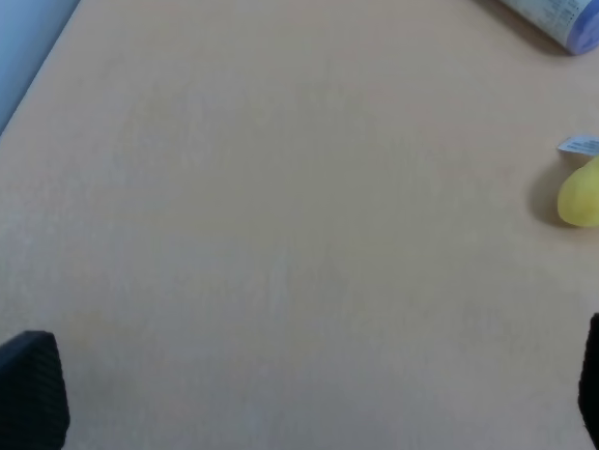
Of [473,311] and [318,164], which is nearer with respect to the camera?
[473,311]

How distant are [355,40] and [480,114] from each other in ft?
0.385

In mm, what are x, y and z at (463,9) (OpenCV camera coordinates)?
(138, -181, 534)

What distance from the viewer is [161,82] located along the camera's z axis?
47.7 cm

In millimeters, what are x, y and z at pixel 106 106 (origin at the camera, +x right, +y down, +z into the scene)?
(-140, -86, 463)

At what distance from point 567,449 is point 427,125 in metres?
0.234

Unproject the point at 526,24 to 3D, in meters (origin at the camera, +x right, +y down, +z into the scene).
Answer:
(0.188, -0.166, 0.526)

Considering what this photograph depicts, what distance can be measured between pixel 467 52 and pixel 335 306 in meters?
0.251

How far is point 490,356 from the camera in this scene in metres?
0.371

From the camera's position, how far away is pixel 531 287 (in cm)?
39.6

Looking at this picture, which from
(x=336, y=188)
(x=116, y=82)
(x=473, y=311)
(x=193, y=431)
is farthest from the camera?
(x=116, y=82)

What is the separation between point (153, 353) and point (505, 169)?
26.6cm

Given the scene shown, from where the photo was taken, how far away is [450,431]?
34.7cm

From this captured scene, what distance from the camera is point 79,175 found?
1.407ft

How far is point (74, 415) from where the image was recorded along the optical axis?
34.4 cm

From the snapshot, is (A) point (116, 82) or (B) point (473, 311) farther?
(A) point (116, 82)

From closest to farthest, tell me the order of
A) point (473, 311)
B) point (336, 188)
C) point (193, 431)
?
point (193, 431) → point (473, 311) → point (336, 188)

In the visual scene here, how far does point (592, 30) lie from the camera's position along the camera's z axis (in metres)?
0.479

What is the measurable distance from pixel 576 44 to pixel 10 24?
432 millimetres

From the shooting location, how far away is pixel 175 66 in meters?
0.487

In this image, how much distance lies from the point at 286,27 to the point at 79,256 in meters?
0.251

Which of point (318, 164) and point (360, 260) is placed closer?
point (360, 260)

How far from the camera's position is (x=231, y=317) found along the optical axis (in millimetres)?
378
